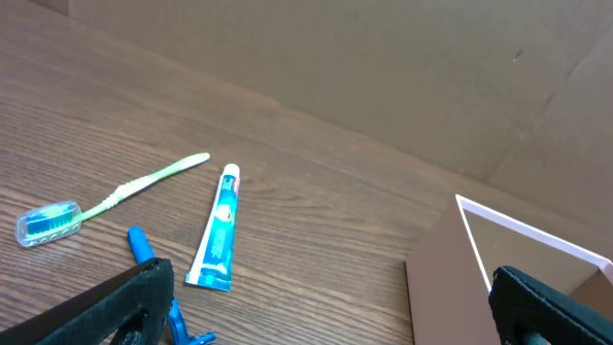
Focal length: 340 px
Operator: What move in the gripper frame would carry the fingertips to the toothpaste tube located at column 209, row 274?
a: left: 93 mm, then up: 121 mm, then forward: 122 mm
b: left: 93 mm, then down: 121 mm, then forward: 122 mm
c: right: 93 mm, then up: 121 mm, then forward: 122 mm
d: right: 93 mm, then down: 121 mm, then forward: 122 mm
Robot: b: left: 93 mm, then down: 121 mm, then forward: 122 mm
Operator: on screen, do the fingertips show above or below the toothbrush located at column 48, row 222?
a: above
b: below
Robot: b: below
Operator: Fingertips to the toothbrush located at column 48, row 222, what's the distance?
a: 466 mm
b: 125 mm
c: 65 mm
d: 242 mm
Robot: d: 242 mm
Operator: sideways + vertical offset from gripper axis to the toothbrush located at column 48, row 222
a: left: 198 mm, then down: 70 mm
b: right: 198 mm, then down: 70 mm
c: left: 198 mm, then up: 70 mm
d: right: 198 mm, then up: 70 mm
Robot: a: left: 198 mm, then down: 70 mm
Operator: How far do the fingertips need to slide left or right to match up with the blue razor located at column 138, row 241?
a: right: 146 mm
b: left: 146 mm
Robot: b: left: 146 mm
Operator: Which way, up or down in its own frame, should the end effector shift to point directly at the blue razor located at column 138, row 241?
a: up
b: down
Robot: b: down
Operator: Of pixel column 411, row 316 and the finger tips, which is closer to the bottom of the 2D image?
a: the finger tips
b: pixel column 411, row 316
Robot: b: pixel column 411, row 316
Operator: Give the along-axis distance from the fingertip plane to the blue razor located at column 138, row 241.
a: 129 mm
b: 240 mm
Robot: a: 129 mm
